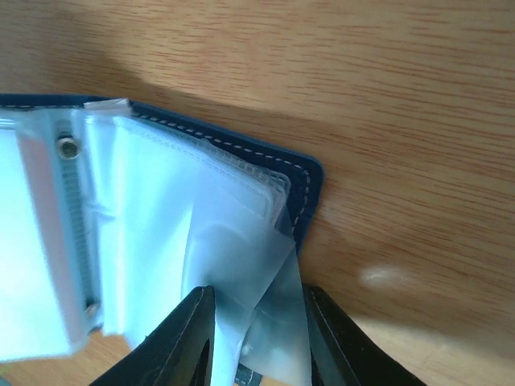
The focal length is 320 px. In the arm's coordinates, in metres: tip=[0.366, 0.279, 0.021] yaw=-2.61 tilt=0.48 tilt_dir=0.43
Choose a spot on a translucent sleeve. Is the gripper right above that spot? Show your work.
Translucent sleeve: pixel (249, 282)
Going straight down, the gripper lands at: (257, 302)
Gap right in the picture ≈ -0.001 m
Gap up in the picture ≈ 0.010 m
Picture right, in the arm's axes = (cos(yaw), sin(yaw)) = (cos(-2.61), sin(-2.61)) = (-0.862, -0.507)
Picture up, in the arm's axes = (-sin(yaw), cos(yaw)) = (0.507, -0.862)
Move = gap right · picture right + gap up · picture up = -0.001 · (-0.862, -0.507) + 0.010 · (0.507, -0.862) = (0.006, -0.008) m
Target = tip + move = (0.366, 0.279) + (0.006, -0.008) = (0.372, 0.271) m
Distance to move = √(0.006² + (-0.008)²) = 0.010 m
Lined up (within 0.02 m)? 0.010 < 0.02, so yes
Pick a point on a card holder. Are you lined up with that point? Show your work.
Card holder: pixel (310, 181)
Going straight down, the gripper lands at: (257, 302)
Gap right in the picture ≈ 0.012 m
Gap up in the picture ≈ 0.040 m
Picture right, in the arm's axes = (cos(yaw), sin(yaw)) = (cos(-2.61), sin(-2.61)) = (-0.862, -0.507)
Picture up, in the arm's axes = (-sin(yaw), cos(yaw)) = (0.507, -0.862)
Move = gap right · picture right + gap up · picture up = 0.012 · (-0.862, -0.507) + 0.040 · (0.507, -0.862) = (0.010, -0.041) m
Target = tip + move = (0.366, 0.279) + (0.010, -0.041) = (0.376, 0.238) m
Distance to move = √(0.010² + (-0.041)²) = 0.042 m
Lined up (within 0.02 m)? 0.042 ≥ 0.02, so no
